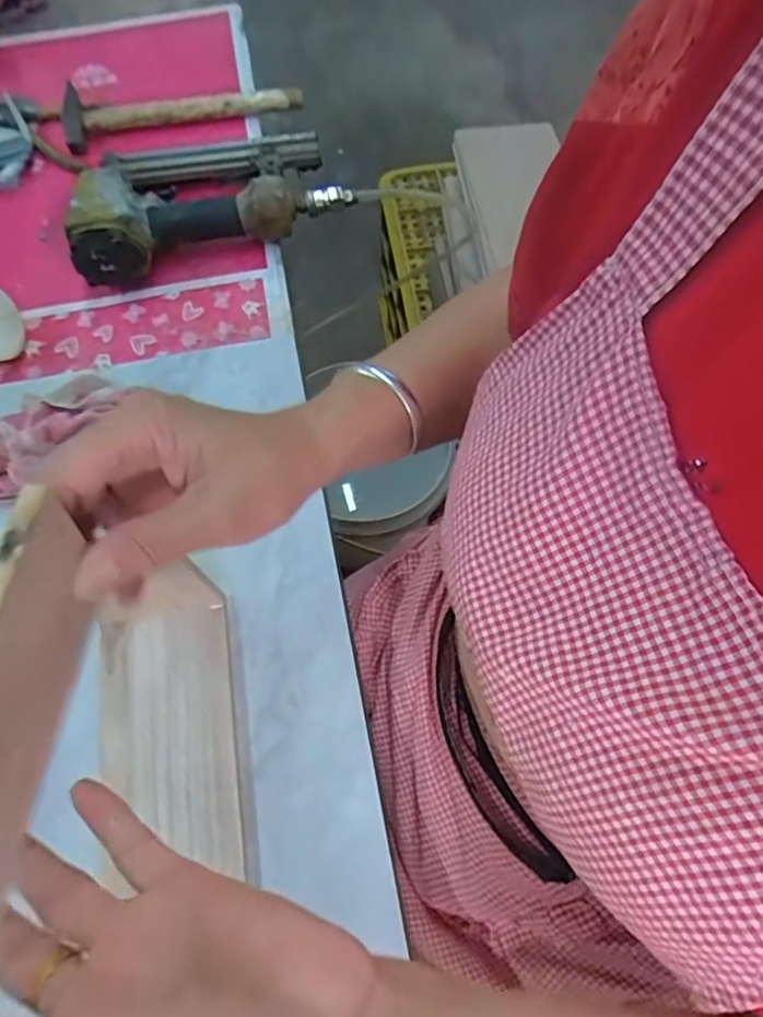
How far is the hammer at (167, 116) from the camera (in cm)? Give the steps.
Edge pixels: (62, 101), (300, 107)
True size parallel to the image plane ≈ 25.5 cm
Size in pixels = √((300 − 62)² + (107 − 101)²) = 238 px
Focal length ≈ 620 px
Distance from the camera = focal length × true size / size in pixels = 620 × 25.5 / 238 = 66.4 cm
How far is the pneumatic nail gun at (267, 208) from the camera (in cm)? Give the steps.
Edge pixels: (67, 242), (322, 157)
True size parallel to the image plane ≈ 25.4 cm
Size in pixels = √((322 − 67)² + (242 − 157)²) = 269 px
Distance from the camera = focal length × true size / size in pixels = 620 × 25.4 / 269 = 58.5 cm
